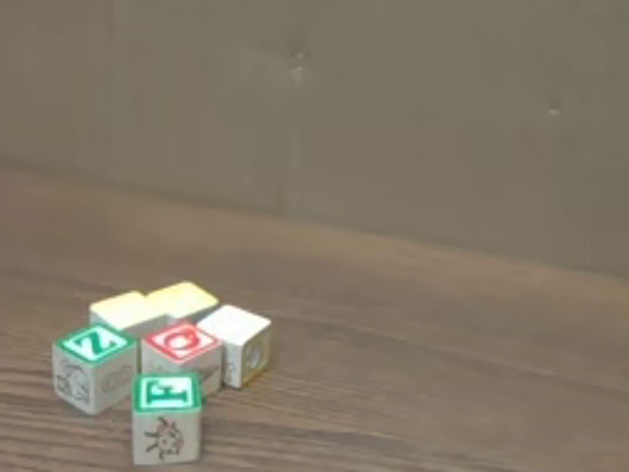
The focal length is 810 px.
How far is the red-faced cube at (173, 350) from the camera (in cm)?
41.0
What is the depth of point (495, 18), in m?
0.57
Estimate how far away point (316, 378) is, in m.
0.45
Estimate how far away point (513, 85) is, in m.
0.59
